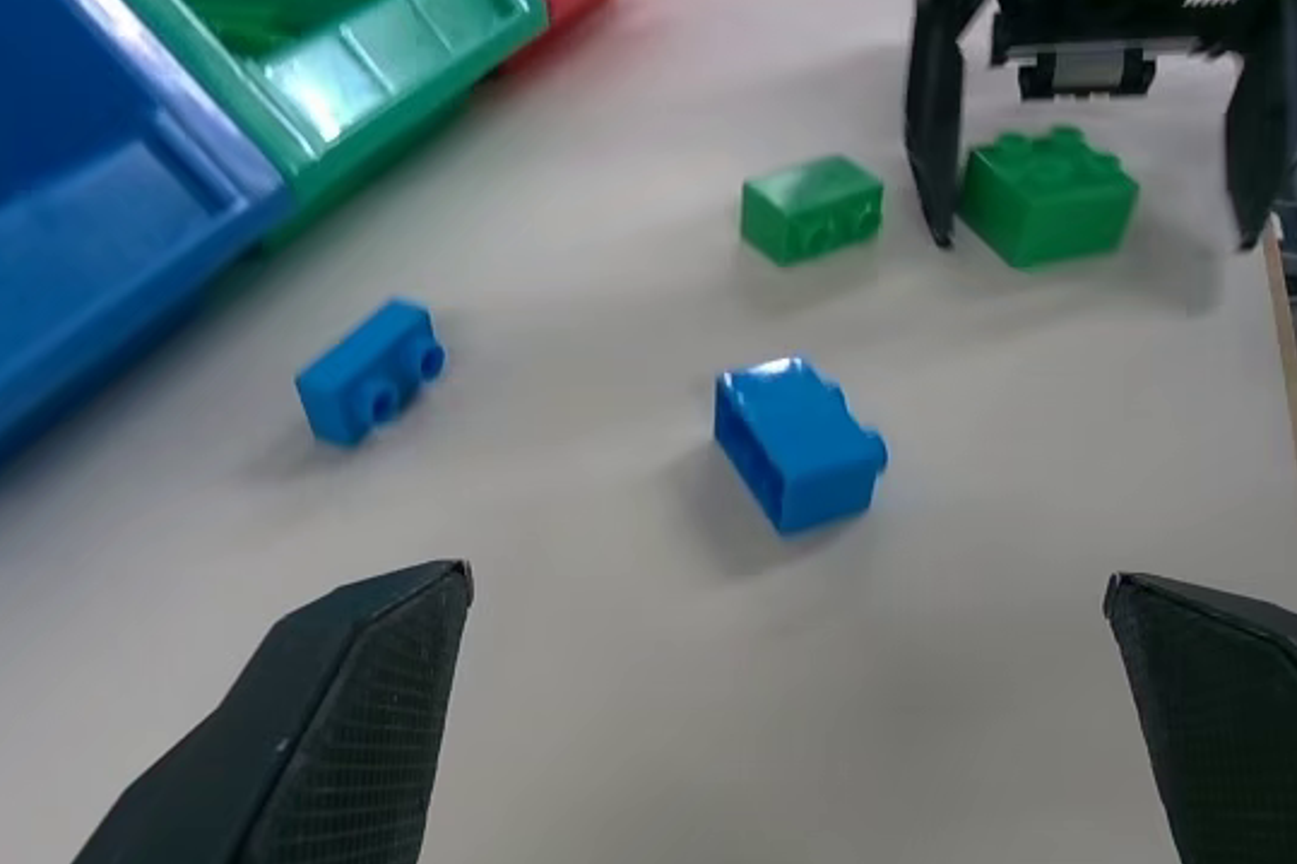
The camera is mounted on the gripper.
Does the green block at column 1047, row 198 surpass 1.8 centimeters in width? -> Yes
Estimate the actual length of the blue block at column 785, row 429. -> About 3.6 centimeters
Now find how far the blue block at column 785, row 429 is from the green block at column 1047, row 198. -> About 11.0 centimeters
open gripper how much for the blue block at column 785, row 429? -> About 2.5 centimeters
For this photo, is the green block at column 1047, row 198 or the blue block at column 785, row 429 closer to the camera? -> The blue block
